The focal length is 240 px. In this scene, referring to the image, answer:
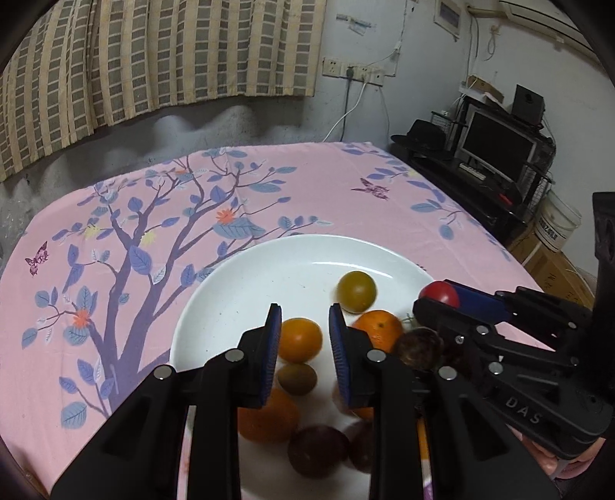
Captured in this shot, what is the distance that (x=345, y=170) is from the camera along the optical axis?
453 mm

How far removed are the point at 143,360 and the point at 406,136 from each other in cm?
129.0

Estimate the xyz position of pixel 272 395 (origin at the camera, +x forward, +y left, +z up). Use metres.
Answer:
(0.129, 0.020, -0.090)

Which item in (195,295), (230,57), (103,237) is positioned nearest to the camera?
(195,295)

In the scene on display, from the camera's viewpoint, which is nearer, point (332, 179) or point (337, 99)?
point (332, 179)

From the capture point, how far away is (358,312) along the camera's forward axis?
20.6 cm

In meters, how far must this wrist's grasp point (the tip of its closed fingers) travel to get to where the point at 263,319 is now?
0.085

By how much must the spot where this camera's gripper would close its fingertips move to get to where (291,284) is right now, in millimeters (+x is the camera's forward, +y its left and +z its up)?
(100, 12, 5)

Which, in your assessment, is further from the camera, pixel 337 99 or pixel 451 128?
pixel 451 128

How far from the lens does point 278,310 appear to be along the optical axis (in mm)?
115

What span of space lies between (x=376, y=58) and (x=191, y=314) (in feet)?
3.997

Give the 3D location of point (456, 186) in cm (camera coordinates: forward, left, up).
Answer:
(85.6, -66.7, 29.3)

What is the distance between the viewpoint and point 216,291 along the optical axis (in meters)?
0.195

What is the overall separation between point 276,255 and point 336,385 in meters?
0.135

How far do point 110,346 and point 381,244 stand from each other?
33.5 centimetres

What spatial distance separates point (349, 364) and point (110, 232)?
1.144 ft

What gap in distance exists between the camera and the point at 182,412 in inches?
2.41

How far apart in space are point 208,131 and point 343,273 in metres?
0.819

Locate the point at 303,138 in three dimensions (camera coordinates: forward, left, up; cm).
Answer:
(96.4, 0.2, 50.8)

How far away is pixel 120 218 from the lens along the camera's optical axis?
27.7 centimetres

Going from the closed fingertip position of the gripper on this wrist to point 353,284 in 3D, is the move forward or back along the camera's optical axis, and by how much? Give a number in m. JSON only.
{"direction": "forward", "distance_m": 0.072}

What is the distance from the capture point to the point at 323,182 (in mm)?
404

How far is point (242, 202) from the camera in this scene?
32.7 centimetres

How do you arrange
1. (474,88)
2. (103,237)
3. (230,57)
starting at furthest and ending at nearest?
1. (474,88)
2. (230,57)
3. (103,237)

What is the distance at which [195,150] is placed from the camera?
79.4cm

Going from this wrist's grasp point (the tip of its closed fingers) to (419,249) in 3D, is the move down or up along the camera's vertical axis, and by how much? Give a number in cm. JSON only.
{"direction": "up", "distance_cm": 4.0}

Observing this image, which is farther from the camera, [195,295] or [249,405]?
[195,295]
